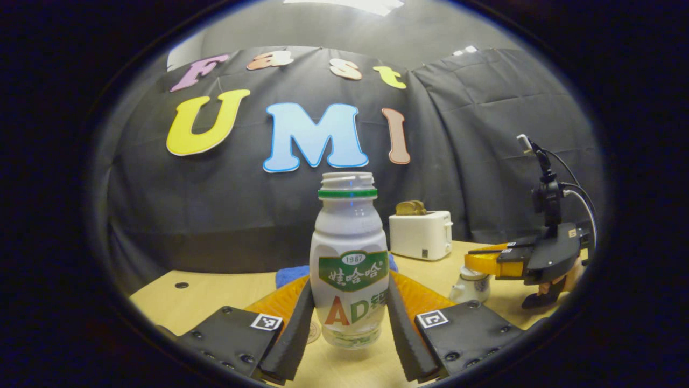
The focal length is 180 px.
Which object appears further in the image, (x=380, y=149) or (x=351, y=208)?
(x=380, y=149)

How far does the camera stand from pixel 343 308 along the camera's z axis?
9.4 cm

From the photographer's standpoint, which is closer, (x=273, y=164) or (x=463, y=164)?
(x=273, y=164)

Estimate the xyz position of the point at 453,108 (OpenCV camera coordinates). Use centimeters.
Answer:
(58.4, -54.4, 67.2)

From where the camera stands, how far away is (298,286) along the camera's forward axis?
0.356ft

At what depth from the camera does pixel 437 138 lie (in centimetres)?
70.1

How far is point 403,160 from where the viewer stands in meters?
0.688

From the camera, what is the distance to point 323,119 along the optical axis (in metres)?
0.564

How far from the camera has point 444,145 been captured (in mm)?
690

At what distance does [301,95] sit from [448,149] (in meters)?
0.697

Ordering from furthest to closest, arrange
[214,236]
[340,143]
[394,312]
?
[340,143] > [214,236] > [394,312]

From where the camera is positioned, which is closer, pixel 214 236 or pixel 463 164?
pixel 214 236

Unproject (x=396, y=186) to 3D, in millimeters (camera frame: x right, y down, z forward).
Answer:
(205, -50, 664)

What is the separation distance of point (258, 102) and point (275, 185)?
0.359m

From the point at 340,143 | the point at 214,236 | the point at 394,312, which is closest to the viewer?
the point at 394,312

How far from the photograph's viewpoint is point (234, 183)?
0.438 meters

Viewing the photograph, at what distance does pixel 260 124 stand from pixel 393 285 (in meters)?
0.595

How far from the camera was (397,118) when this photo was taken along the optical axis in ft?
2.319

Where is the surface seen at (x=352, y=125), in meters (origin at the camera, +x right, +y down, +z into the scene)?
(0.030, -0.313, 0.615)

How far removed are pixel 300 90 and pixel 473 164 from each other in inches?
32.87

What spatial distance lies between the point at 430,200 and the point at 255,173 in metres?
0.694

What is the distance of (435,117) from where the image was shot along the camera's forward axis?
2.321 feet

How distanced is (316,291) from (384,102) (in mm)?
858
